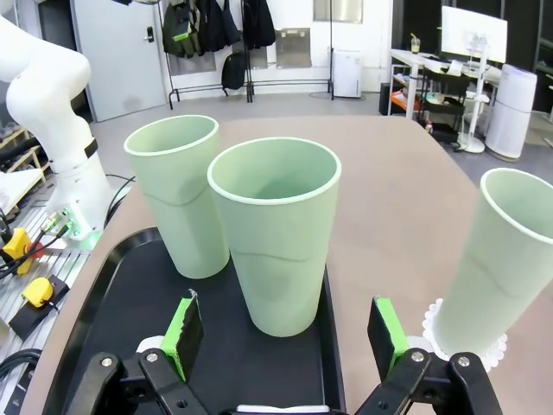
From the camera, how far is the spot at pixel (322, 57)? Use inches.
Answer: Roughly 139.5 in
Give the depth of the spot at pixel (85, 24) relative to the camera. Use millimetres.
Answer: Roughly 2973 mm
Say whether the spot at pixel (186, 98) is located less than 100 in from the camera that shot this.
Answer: Nope
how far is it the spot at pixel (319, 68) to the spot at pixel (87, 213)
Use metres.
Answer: Roughly 3.707 m
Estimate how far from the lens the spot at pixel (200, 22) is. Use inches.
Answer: Roughly 119.1 in
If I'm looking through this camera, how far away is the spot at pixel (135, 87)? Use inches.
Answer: Roughly 141.8 in
